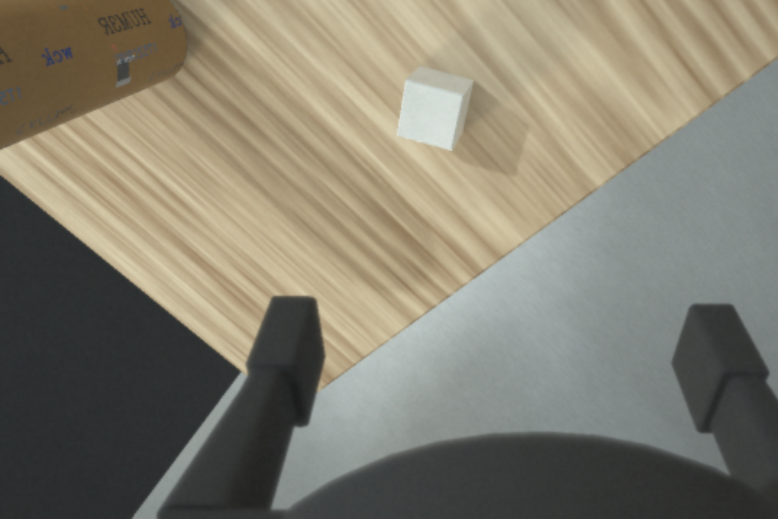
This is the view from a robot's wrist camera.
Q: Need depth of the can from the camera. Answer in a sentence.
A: The camera is separated from the can by 24.5 cm.
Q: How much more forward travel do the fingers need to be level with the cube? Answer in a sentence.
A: In the gripper's forward direction, the gap from the tips to the cube measures 17.5 cm.
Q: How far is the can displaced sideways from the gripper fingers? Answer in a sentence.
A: Laterally, the can lies away from the gripper tips by 16.3 cm left.
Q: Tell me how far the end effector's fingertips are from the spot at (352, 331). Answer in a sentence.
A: The distance separating the spot at (352, 331) from the fingertips is 28.3 cm.
